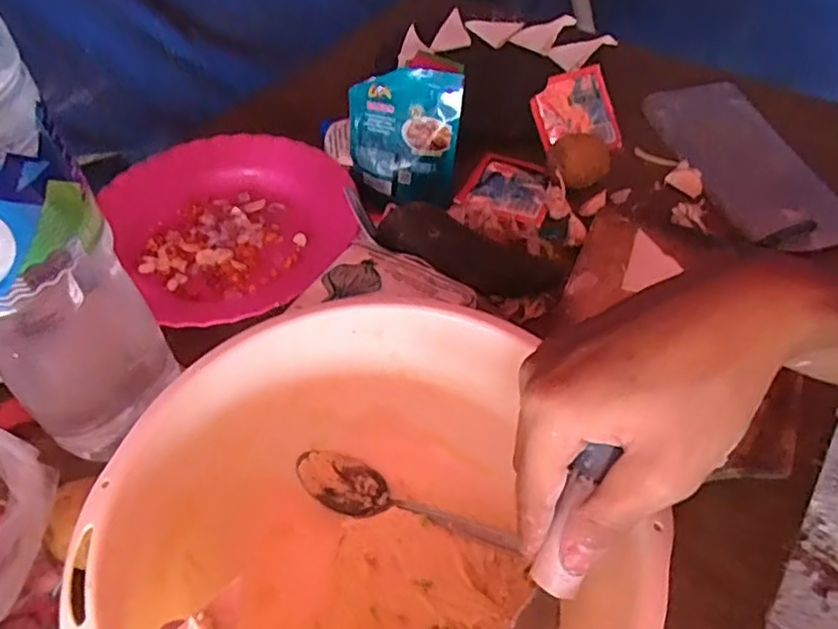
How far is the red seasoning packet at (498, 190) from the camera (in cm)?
57.7
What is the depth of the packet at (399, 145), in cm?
52.7
